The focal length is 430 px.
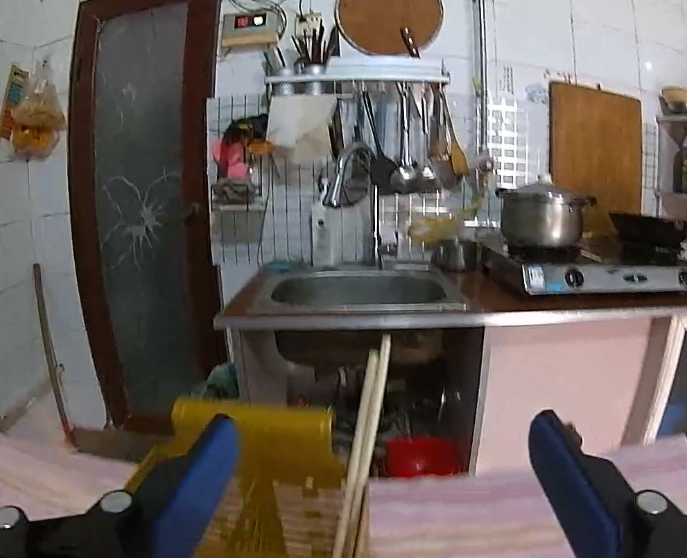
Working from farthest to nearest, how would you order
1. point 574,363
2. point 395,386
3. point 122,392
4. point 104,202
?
point 122,392
point 104,202
point 395,386
point 574,363

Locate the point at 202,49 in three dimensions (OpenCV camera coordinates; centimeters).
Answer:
(-51.9, -82.4, 132.0)

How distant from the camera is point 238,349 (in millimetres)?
960

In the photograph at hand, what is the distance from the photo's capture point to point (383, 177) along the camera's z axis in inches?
50.12

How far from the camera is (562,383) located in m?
1.020

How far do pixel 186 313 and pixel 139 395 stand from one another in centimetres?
48.7

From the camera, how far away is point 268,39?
1279mm

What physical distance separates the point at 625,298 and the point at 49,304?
214.0 centimetres

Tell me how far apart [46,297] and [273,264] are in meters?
1.080

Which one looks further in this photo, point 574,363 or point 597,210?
point 597,210

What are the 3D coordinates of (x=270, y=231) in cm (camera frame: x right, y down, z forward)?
(-25.3, -16.5, 146.5)

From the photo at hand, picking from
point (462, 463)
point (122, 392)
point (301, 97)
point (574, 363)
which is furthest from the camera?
point (122, 392)

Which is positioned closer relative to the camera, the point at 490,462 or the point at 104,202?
the point at 490,462

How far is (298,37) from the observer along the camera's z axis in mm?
1272

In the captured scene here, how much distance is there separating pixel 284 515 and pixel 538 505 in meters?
0.241

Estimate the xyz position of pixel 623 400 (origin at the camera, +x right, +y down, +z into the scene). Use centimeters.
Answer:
(85.3, 36.9, 106.7)

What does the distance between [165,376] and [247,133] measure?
102.7cm

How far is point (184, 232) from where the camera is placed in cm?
149.2

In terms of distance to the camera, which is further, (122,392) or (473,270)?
(122,392)

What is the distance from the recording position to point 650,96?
1308 mm

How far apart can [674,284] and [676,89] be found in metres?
0.898

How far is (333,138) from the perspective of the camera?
1322 millimetres

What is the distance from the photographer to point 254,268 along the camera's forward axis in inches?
58.98
